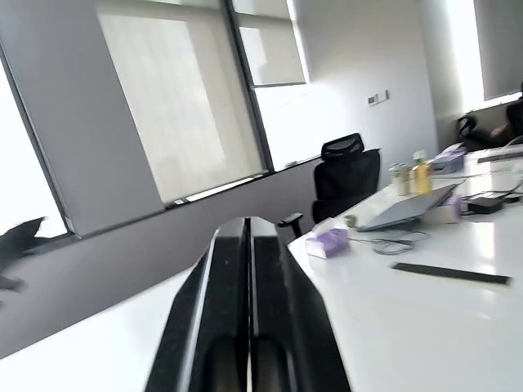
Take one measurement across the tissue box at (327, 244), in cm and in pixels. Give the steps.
Physical size ≈ 14.2 cm
Edge pixels: (307, 253), (347, 236)
Apparent size = √((347 − 307)² + (253 − 236)²) = 43 px
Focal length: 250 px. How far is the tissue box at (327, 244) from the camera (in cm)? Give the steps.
Distance = focal length × physical size ÷ apparent size = 250 × 14.2 ÷ 43 = 82.6 cm
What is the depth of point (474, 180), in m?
1.072
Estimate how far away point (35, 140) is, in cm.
117.9
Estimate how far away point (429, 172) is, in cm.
107.7
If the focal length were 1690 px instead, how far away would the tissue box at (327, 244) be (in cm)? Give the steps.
Distance = focal length × physical size ÷ apparent size = 1690 × 14.2 ÷ 43 = 558.1 cm
